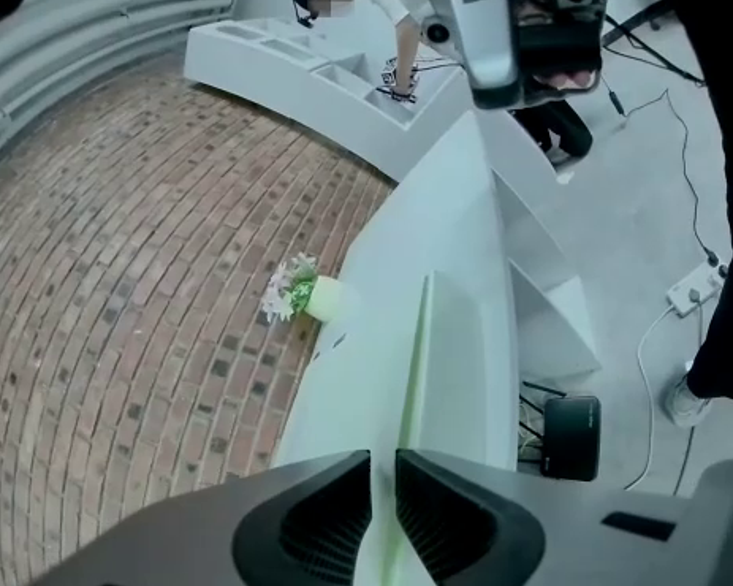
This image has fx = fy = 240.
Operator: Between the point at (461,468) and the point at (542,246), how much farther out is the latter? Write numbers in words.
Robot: Fifty-five centimetres.
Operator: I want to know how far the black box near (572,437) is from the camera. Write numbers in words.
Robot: Forty-six centimetres.
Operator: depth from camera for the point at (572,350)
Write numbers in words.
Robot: Fifty-one centimetres.
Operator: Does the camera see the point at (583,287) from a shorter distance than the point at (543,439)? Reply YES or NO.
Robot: NO.
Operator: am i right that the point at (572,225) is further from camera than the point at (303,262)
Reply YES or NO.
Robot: YES.
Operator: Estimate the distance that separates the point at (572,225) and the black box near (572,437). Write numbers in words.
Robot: Eighty-two centimetres.
